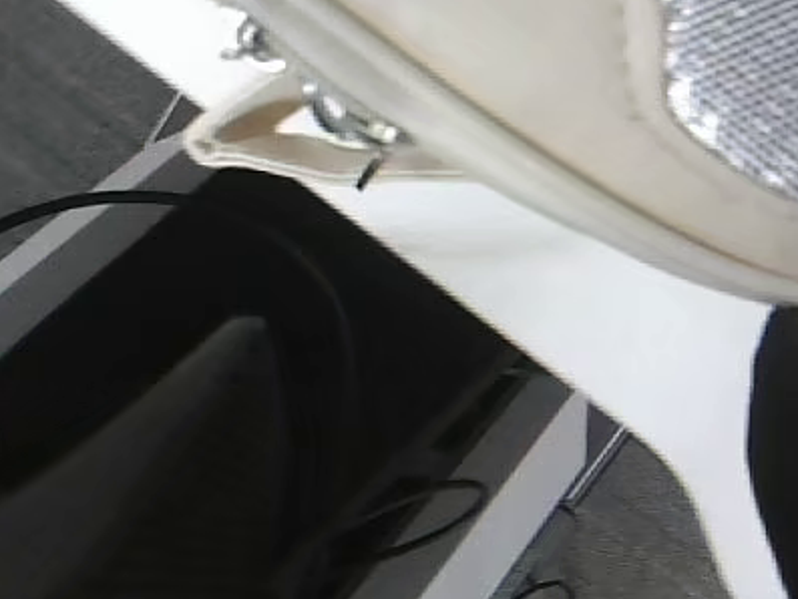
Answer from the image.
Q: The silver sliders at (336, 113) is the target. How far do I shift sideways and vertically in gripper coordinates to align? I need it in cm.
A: 2.6 to the left / 2.4 up
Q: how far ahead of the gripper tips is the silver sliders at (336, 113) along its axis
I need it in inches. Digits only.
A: 1.4
